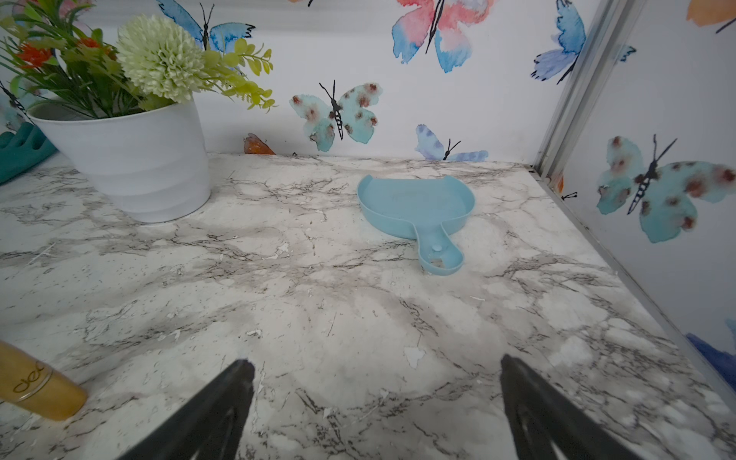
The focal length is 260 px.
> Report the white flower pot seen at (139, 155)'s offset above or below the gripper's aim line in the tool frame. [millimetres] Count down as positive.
-37
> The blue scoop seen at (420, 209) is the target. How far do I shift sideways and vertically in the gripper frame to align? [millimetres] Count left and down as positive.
-59, 32
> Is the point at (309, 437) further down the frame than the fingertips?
yes
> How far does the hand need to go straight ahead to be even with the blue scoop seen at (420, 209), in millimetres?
226
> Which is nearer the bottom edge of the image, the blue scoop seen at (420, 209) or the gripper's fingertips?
the gripper's fingertips
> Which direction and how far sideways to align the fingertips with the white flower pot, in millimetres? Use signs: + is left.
220
